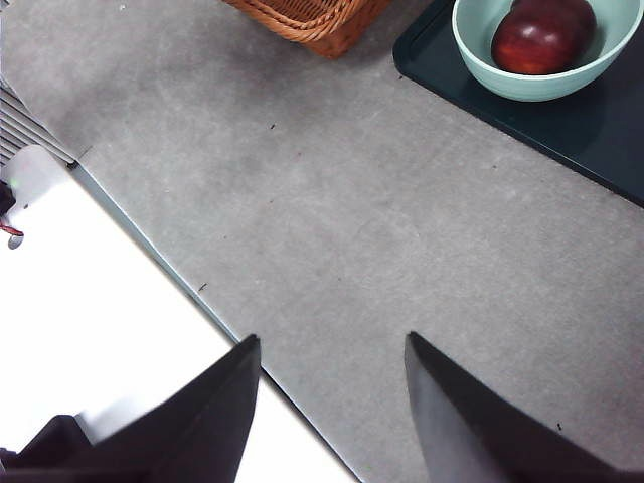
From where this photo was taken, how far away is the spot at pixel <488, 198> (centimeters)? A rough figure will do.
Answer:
Depth: 33 cm.
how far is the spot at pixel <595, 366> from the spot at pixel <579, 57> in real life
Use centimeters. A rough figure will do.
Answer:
Straight line: 21 cm.
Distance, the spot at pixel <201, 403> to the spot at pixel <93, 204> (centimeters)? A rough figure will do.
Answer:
About 43 cm.
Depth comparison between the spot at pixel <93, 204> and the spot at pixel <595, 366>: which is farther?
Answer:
Farther: the spot at pixel <93, 204>
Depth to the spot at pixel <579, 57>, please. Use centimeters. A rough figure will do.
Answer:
That's 32 cm.
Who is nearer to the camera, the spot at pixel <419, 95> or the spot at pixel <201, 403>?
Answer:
Looks like the spot at pixel <201, 403>.
